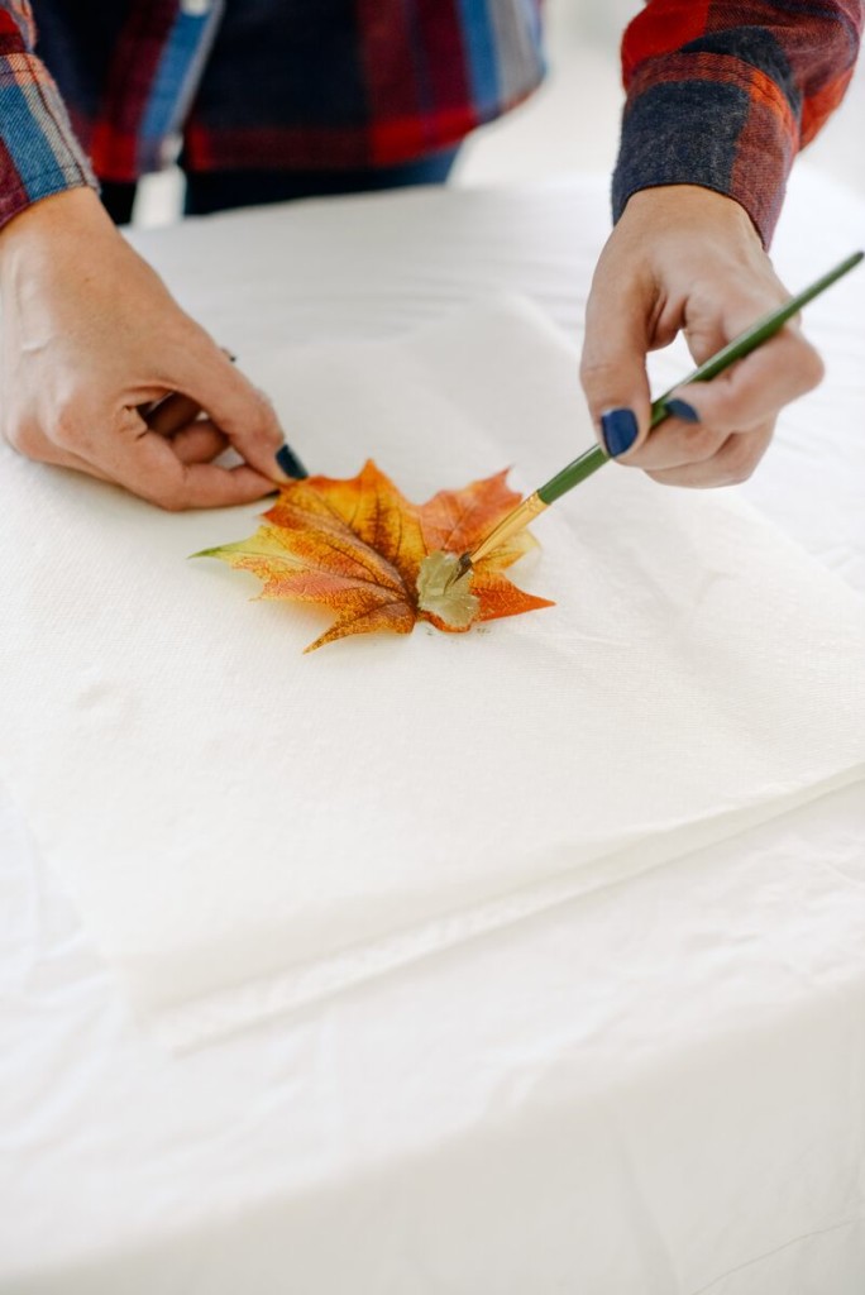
the autumn maple leaf len: 13.6 cm
required jaw opening for the gold metal ferrule: 0.8 cm
real length of the gold metal ferrule: 3.8 cm
